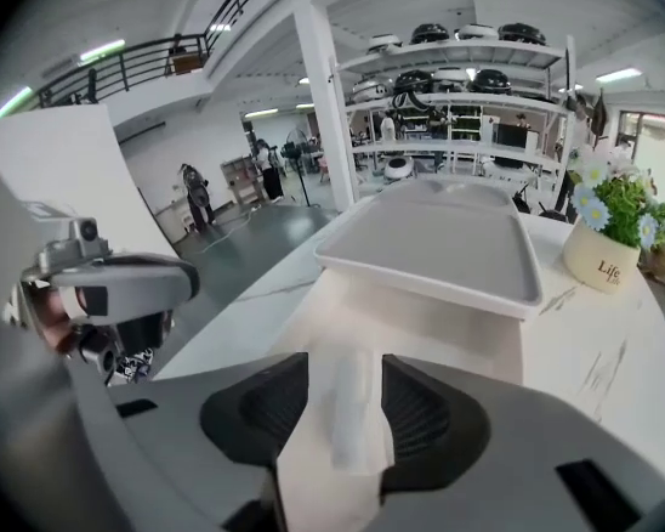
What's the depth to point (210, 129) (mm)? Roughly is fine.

3412 mm.

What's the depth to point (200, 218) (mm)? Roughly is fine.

3567 mm.

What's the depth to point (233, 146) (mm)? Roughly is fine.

3957 mm.

